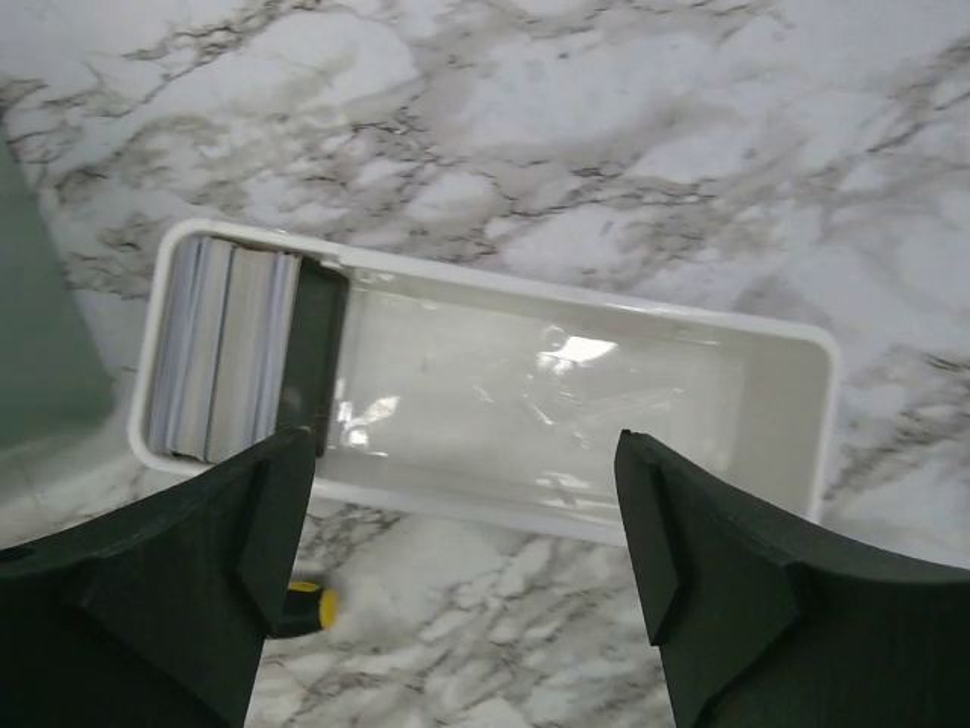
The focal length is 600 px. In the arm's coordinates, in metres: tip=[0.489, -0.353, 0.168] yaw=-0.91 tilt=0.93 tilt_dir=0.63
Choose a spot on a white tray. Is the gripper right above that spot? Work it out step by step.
White tray: at (490, 390)
Spot straight below the gripper: (464, 427)
Error right in the picture ~ 0.012 m
Error up in the picture ~ 0.017 m
Picture right, in the arm's axes = (cos(yaw), sin(yaw)) = (cos(-0.91), sin(-0.91)) = (0.614, -0.790)
Picture up, in the arm's axes = (-sin(yaw), cos(yaw)) = (0.790, 0.614)
Move = error right * picture right + error up * picture up = 0.012 * (0.614, -0.790) + 0.017 * (0.790, 0.614) = (0.021, 0.001) m
Target = tip + move = (0.489, -0.353) + (0.021, 0.001) = (0.510, -0.352) m
Distance to move = sqrt(0.021**2 + 0.001**2) = 0.021 m
Lined up (within 0.02 m)? 0.021 >= 0.02, so no
